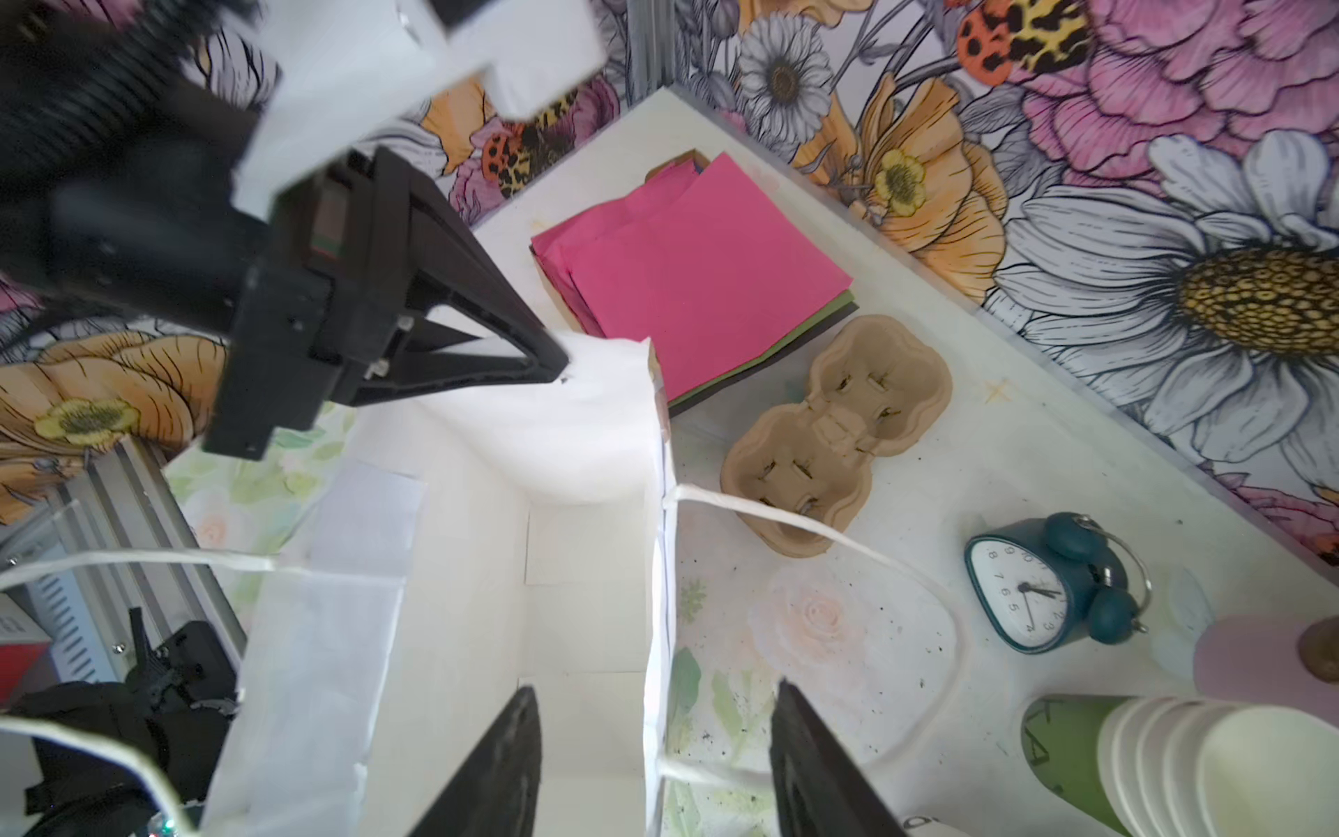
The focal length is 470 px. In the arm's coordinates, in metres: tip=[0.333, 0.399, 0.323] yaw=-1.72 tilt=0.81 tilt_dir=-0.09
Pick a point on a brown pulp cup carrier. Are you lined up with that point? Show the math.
Brown pulp cup carrier: at (881, 381)
Spot straight below the gripper: (664, 672)
Offset right in the image ≈ 0.196 m
Offset up in the image ≈ 0.210 m
Image right, in the arm's axes = (cos(yaw), sin(yaw)) = (cos(-1.72), sin(-1.72)) = (-0.149, -0.989)
Image up, in the arm's axes = (-sin(yaw), cos(yaw)) = (0.989, -0.149)
Move = offset right × image right + offset up × image up = 0.196 × (-0.149, -0.989) + 0.210 × (0.989, -0.149) = (0.178, -0.225) m
New position = tip + move = (0.333, 0.399) + (0.178, -0.225) = (0.511, 0.174) m
Length of the move = √(0.178² + (-0.225)²) = 0.287 m
Lined up (within 0.02 m)? 0.287 ≥ 0.02, so no
